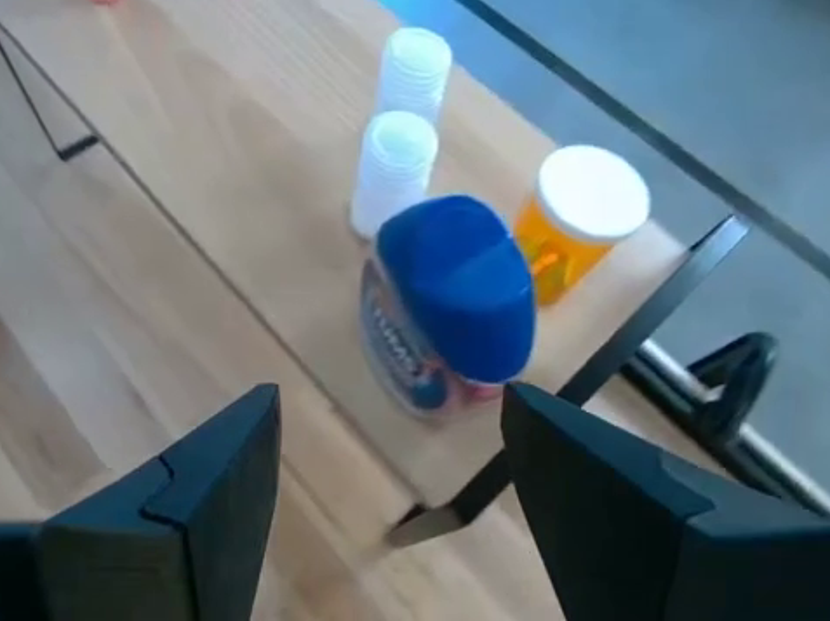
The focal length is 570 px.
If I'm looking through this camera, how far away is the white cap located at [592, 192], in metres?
0.224m

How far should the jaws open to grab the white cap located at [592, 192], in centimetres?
4.3cm

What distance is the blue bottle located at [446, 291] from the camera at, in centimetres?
17.2cm

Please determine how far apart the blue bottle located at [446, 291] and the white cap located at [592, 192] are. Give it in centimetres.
9.5cm

